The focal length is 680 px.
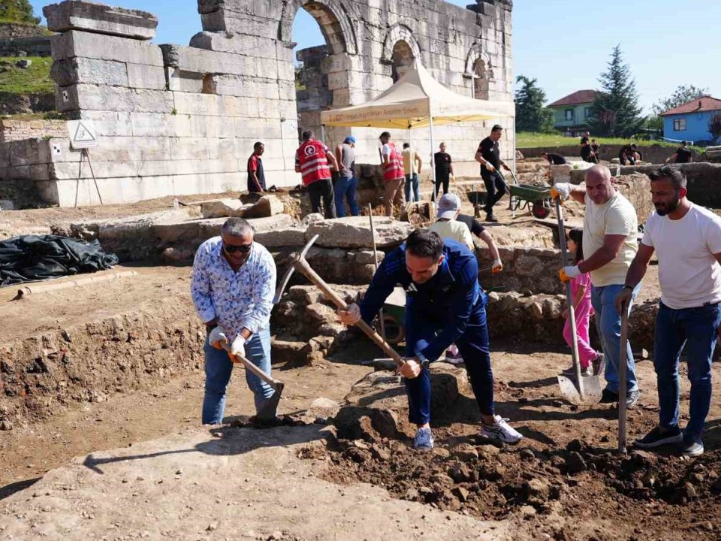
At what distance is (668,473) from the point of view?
365 centimetres

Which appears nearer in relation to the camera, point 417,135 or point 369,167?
point 369,167

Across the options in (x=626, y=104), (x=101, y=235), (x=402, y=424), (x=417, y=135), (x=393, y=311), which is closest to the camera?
(x=402, y=424)

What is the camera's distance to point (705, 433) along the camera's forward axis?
434cm

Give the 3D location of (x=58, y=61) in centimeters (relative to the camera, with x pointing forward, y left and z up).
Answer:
(1206, 531, 367)

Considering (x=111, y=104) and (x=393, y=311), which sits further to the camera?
(x=111, y=104)

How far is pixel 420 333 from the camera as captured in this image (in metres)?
4.21

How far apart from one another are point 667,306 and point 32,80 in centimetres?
3173

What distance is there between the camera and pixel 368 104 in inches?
475

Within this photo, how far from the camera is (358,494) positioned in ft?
11.3

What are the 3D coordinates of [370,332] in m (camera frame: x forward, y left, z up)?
(4.13, -0.06, -0.38)

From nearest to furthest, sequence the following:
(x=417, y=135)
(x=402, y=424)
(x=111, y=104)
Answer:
(x=402, y=424) → (x=111, y=104) → (x=417, y=135)

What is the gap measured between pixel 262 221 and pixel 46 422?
4.75 m

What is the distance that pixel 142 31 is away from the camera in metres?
13.0

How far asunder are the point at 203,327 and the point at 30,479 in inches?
99.8

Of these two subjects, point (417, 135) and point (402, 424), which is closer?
point (402, 424)

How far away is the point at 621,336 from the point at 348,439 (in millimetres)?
1738

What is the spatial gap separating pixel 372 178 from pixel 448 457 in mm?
11328

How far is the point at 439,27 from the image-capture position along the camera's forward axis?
20642mm

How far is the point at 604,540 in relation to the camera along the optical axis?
3.13 metres

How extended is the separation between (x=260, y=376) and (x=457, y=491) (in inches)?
58.8

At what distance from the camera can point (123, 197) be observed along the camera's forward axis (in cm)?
1294

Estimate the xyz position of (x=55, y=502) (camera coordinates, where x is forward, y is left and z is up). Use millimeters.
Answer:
(3209, 1423, -1083)
